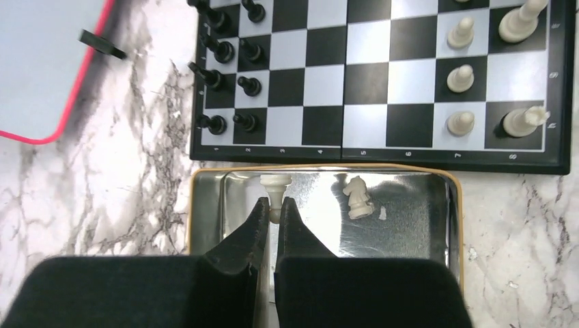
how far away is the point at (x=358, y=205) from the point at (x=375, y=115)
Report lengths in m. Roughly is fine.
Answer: 0.07m
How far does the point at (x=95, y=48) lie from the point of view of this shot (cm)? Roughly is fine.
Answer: 30cm
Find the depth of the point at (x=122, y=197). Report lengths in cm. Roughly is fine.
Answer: 32cm
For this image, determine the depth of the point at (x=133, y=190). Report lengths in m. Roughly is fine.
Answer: 0.32m
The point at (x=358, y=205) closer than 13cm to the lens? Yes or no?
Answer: No
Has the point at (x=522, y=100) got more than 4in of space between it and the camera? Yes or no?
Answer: Yes
